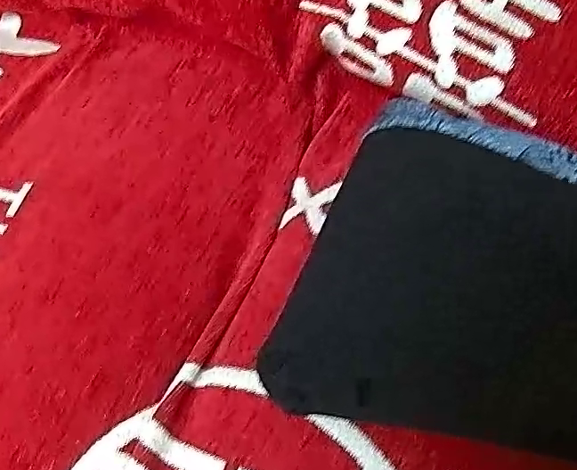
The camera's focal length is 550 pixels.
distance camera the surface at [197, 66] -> About 466 mm.
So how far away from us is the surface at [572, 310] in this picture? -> Roughly 304 mm from the viewpoint.
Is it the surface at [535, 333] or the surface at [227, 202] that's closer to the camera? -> The closer one is the surface at [535, 333].
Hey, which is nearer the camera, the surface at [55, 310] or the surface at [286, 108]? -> That's the surface at [55, 310].
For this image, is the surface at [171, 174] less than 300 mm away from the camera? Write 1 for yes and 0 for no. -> 0
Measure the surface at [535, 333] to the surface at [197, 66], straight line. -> Around 347 mm.
